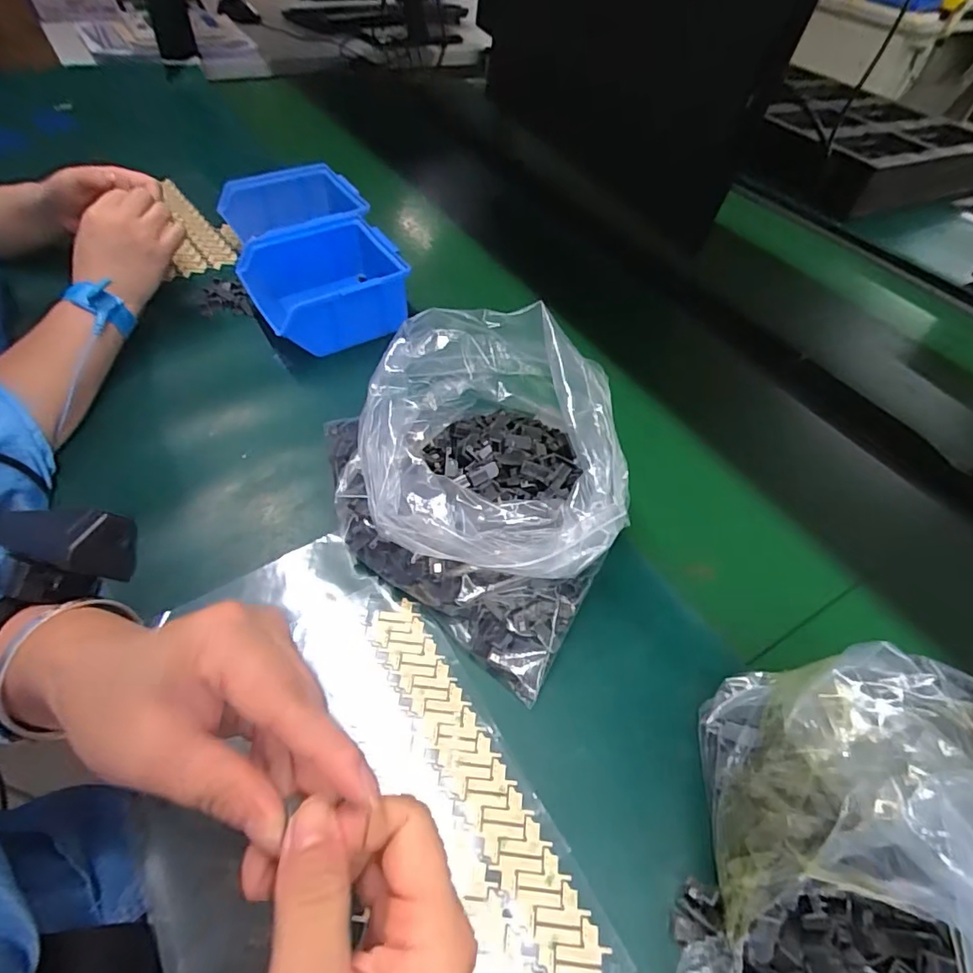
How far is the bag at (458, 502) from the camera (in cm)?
37.7
